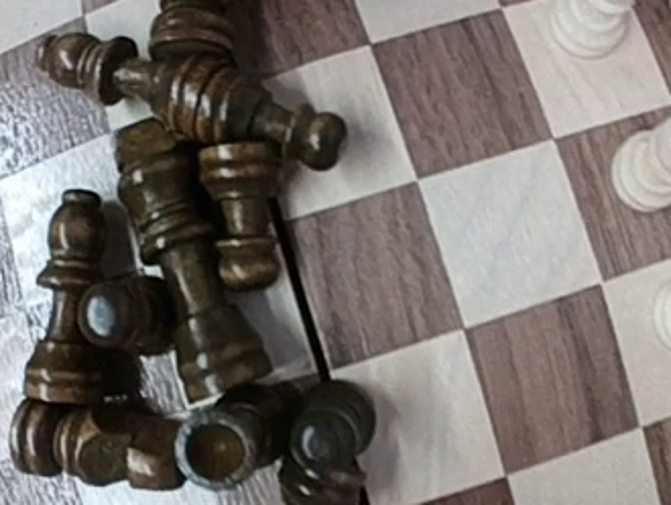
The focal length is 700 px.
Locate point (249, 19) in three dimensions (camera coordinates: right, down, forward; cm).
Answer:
(-1.8, -5.0, 14.4)

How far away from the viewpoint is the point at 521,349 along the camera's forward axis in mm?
133

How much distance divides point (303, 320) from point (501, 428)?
44 millimetres

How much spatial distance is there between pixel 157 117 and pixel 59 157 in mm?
28

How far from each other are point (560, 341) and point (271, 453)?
0.197 feet

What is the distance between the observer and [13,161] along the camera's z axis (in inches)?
5.71

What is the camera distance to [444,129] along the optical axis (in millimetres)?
139

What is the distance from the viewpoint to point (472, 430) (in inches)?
5.19

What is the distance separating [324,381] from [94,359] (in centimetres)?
4.5

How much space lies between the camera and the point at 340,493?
11.8 cm

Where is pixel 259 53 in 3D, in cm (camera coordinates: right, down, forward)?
(-1.6, -4.2, 14.3)

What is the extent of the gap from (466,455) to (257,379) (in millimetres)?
44

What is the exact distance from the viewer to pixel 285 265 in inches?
5.43

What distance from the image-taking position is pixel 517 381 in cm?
13.2

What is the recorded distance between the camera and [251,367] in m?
0.12

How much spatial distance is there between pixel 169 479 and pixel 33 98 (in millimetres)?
90

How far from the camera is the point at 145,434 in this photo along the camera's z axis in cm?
12.5

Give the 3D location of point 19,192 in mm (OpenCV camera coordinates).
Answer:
(-70, -14, 144)

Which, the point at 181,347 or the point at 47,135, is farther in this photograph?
the point at 47,135
